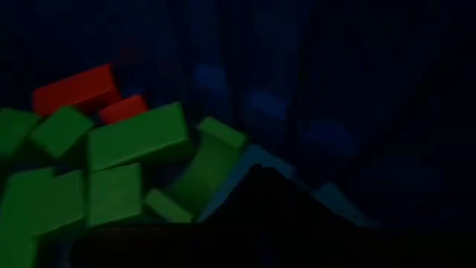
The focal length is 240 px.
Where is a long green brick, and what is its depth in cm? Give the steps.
Location: (146, 138)
Endpoints: (89, 155), (186, 128)
Span in pixels = sqrt((186 - 89)^2 + (155 - 128)^2) = 101 px
True span: about 5.6 cm
Distance = focal length * true span / span in pixels = 240 * 5.6 / 101 = 13.3 cm
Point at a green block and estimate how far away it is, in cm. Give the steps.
Location: (114, 183)
Endpoints: (90, 199), (141, 188)
Span in pixels = sqrt((141 - 90)^2 + (199 - 188)^2) = 52 px
True span: about 2.6 cm
Distance = focal length * true span / span in pixels = 240 * 2.6 / 52 = 12.0 cm
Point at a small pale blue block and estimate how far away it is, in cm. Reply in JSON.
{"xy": [255, 155], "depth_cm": 12.3}
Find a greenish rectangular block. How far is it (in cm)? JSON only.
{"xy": [18, 121], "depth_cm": 15.0}
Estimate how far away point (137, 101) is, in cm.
16.2
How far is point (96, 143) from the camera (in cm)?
13.6
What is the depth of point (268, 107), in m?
0.11
